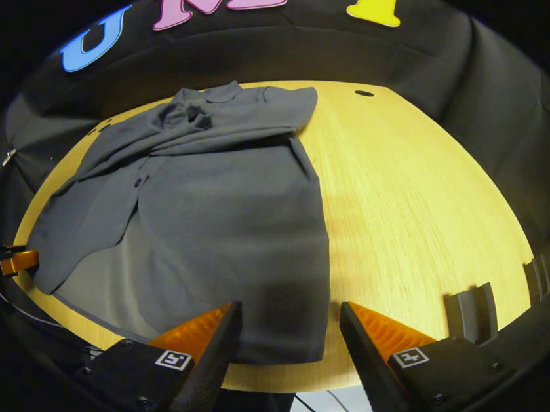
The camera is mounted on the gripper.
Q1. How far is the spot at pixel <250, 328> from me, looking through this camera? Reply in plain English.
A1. Its depth is about 12.5cm.

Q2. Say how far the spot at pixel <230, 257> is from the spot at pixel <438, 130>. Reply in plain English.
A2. 47.8cm or so.

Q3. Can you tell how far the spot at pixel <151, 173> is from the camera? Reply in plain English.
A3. 25.5cm or so.

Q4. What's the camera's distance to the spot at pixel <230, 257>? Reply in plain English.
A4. It's 16.5cm away.

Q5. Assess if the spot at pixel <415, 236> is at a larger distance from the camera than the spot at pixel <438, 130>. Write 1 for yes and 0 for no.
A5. 0

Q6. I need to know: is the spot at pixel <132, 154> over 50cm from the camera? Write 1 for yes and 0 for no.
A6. 0

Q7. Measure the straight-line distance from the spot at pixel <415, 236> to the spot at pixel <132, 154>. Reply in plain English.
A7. That's roughly 39.5cm.

